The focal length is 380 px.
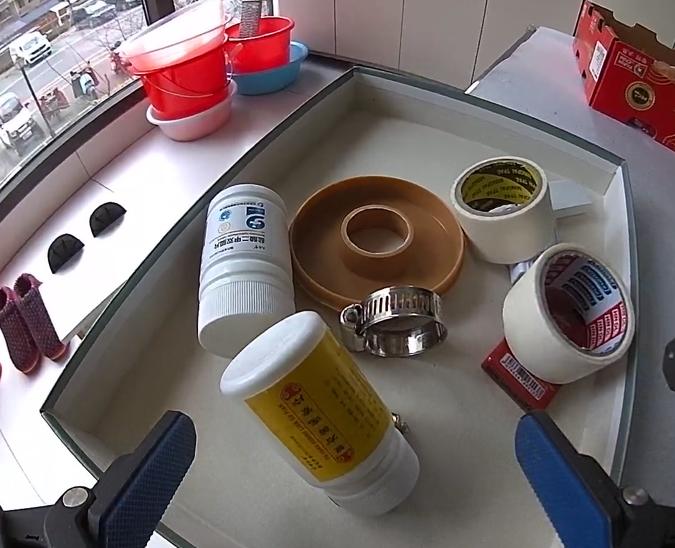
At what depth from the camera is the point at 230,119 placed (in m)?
1.257

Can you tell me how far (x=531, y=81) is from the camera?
333 mm

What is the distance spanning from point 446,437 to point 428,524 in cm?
3.6

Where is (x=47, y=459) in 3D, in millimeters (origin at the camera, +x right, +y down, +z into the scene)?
(-654, 389, 592)

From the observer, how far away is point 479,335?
0.162m

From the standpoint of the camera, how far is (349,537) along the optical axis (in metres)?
0.116

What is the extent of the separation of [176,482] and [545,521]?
0.454 feet

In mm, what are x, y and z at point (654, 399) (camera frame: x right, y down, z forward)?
(167, 62, 142)

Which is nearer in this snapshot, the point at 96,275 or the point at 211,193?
the point at 211,193

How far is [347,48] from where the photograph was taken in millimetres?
1348

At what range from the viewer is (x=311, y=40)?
4.623ft

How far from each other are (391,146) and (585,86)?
0.986 feet

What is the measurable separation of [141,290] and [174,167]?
44.07 inches

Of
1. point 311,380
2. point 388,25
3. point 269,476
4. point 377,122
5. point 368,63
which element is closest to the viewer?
point 311,380

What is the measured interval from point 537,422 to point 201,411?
4.98 inches

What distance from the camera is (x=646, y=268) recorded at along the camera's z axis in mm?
191

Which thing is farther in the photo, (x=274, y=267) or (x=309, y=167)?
(x=309, y=167)

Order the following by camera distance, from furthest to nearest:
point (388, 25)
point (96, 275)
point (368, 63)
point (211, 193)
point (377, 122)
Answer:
point (368, 63)
point (388, 25)
point (96, 275)
point (377, 122)
point (211, 193)

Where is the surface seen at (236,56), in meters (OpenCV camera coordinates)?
(-0.375, -0.801, 1.209)

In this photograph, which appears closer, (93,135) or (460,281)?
(460,281)

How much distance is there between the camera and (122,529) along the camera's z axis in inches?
2.37

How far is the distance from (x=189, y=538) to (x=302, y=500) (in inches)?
1.81

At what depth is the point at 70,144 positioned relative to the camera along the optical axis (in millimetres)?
1011
